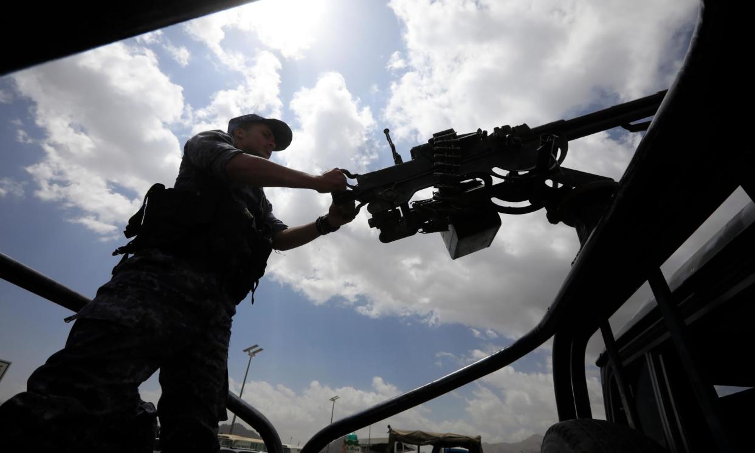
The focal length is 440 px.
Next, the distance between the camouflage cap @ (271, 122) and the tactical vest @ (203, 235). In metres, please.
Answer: 0.61 meters
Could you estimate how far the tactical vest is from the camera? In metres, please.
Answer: 1.25 meters
